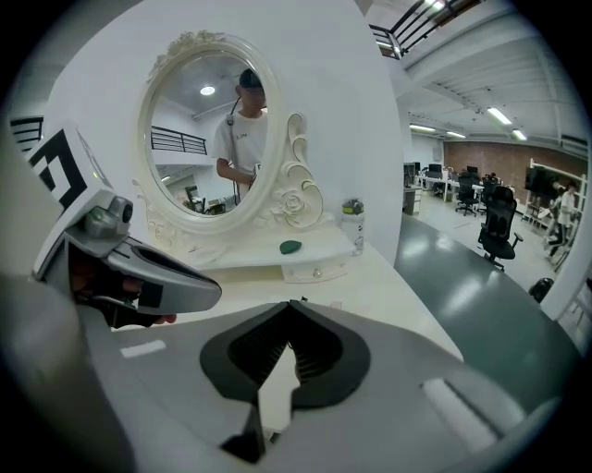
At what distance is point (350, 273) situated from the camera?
35.0cm

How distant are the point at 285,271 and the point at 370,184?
0.370 m

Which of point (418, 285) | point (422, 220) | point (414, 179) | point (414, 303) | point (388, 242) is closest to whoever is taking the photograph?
point (414, 303)

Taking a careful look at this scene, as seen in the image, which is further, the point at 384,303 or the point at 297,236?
the point at 297,236

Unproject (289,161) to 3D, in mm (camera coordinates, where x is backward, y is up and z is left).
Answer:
(-340, 187, 6)

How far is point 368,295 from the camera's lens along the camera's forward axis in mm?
274

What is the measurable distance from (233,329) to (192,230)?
17.93 inches

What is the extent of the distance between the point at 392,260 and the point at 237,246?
624 mm

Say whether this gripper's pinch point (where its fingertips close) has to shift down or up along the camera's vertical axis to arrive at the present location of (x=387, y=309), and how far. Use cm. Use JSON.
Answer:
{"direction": "down", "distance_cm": 10.1}

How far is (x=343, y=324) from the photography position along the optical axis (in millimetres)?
68

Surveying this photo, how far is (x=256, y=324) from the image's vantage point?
0.069 m

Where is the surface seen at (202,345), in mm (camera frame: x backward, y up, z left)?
(-47, -51, 41)

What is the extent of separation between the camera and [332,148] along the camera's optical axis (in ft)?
1.139

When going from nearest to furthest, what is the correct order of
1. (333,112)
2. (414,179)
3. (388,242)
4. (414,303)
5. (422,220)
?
(414,303) → (333,112) → (388,242) → (422,220) → (414,179)

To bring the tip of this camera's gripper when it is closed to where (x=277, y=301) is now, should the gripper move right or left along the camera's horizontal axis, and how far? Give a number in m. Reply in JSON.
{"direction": "left", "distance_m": 0.027}

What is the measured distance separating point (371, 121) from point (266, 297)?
1.929ft

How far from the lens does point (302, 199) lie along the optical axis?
0.369m

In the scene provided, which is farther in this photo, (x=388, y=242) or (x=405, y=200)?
(x=405, y=200)

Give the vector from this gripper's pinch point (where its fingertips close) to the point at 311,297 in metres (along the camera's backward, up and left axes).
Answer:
(-0.197, -0.098, -0.051)

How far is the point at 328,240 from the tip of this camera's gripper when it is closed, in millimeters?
265

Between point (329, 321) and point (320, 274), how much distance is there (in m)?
0.251

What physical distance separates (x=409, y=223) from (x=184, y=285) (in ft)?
10.943

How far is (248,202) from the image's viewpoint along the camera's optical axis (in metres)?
0.372

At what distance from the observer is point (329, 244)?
33.4 cm

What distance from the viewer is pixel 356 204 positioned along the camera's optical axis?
0.349 meters

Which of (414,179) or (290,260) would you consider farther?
(414,179)

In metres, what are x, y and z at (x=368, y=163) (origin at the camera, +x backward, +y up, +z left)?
(-0.372, 0.216, -0.234)
